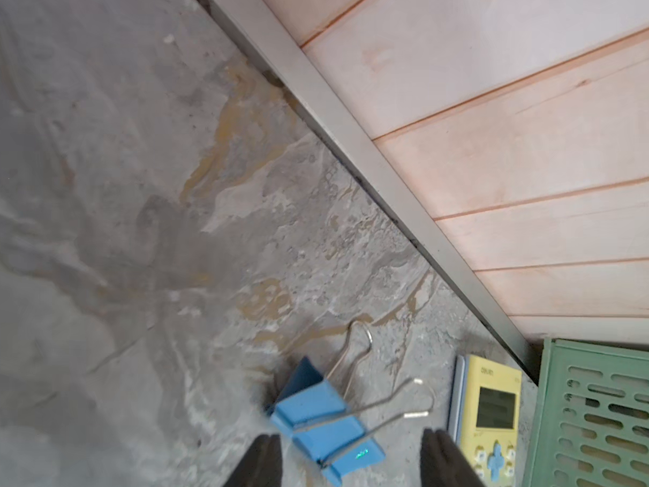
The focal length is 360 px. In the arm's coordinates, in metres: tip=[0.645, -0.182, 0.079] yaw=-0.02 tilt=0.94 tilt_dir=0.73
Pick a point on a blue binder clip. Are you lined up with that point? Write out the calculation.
Blue binder clip: pixel (312, 416)
Going straight down, the gripper lands at: (247, 398)
Error right in the picture ≈ 0.021 m
Error up in the picture ≈ -0.009 m
Picture right, in the arm's axes = (cos(yaw), sin(yaw)) = (cos(-0.02), sin(-0.02)) = (1.000, -0.020)
Picture up, in the arm's axes = (-sin(yaw), cos(yaw)) = (0.020, 1.000)
Move = error right × picture right + error up × picture up = 0.021 × (1.000, -0.020) + (-0.009) × (0.020, 1.000) = (0.021, -0.009) m
Goal = tip + move = (0.645, -0.182) + (0.021, -0.009) = (0.666, -0.191) m
Distance to move = √(0.021² + (-0.009)²) = 0.023 m
Lined up (within 0.02 m)? 0.023 ≥ 0.02, so no
